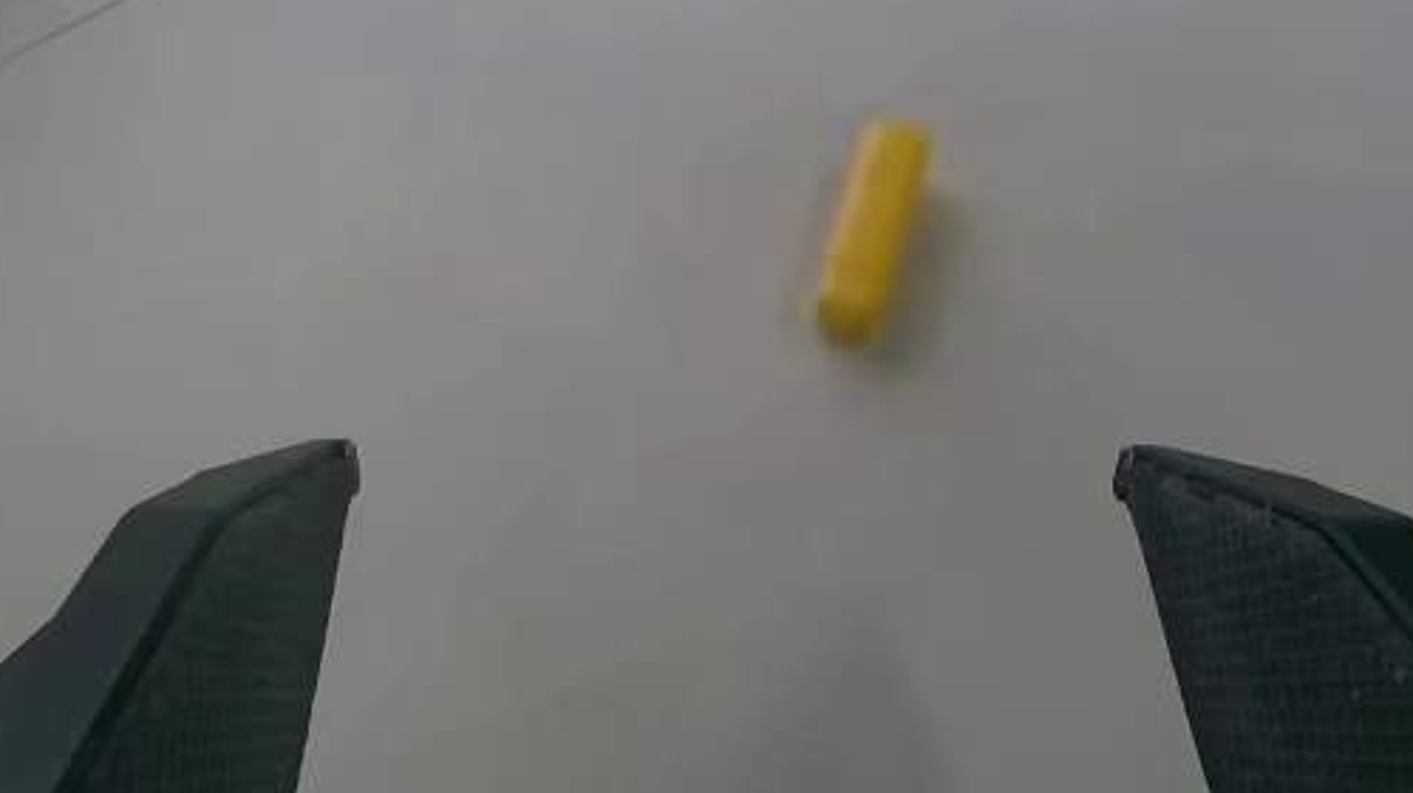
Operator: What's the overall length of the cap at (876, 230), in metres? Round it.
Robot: Measured end to end, the cap at (876, 230) is approximately 0.04 metres.
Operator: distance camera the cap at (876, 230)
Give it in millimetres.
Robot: The range from the camera to the cap at (876, 230) is 163 millimetres.
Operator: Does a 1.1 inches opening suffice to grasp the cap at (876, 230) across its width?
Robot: Yes
